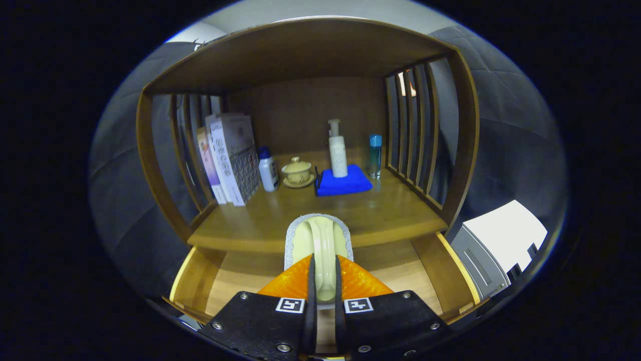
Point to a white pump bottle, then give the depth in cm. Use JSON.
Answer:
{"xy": [338, 151], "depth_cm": 43.5}

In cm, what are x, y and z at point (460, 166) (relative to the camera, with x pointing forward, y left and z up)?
(19.5, -22.0, 3.9)

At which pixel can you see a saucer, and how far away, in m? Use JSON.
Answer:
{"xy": [302, 185], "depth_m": 0.439}

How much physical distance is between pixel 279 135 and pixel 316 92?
0.196 meters

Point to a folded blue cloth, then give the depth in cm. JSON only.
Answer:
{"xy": [345, 183], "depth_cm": 41.6}

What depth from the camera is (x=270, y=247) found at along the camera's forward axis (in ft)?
0.819

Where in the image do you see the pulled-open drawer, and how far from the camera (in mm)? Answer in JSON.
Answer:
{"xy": [240, 275], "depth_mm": 292}

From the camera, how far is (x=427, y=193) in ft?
1.049

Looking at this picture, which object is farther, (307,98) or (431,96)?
(307,98)

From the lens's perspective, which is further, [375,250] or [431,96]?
[375,250]

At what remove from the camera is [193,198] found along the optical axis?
294 millimetres

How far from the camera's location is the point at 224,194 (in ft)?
1.266

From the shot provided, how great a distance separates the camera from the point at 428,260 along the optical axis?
0.263m

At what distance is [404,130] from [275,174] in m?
0.380

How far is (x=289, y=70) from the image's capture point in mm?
311

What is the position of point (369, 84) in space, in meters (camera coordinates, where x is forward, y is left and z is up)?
(0.411, -0.143, 0.375)

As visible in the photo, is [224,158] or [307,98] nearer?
[224,158]

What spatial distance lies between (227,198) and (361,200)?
35.1 cm

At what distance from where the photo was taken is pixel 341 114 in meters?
0.462

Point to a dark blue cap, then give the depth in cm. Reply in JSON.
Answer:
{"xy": [264, 153], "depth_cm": 39.3}

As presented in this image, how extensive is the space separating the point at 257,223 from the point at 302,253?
0.207 m

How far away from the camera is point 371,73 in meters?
0.366
